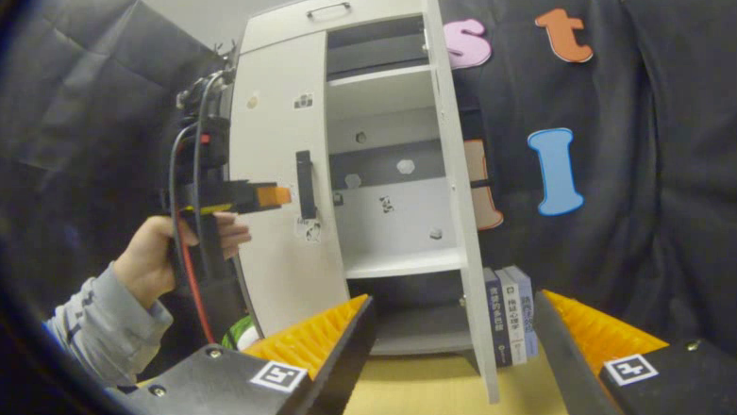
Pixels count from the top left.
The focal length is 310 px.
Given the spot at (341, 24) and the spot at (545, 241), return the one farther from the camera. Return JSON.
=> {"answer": "spot at (545, 241)"}
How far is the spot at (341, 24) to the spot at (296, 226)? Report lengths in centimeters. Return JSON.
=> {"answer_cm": 51.2}
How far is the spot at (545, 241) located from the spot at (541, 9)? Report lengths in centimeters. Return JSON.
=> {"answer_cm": 99.6}
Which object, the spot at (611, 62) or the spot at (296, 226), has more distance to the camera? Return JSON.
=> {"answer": "spot at (611, 62)"}
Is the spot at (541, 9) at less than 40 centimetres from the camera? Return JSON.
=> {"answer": false}
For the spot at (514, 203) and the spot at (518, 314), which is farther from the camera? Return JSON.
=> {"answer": "spot at (514, 203)"}
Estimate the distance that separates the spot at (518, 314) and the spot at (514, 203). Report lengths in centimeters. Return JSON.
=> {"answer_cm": 40.8}
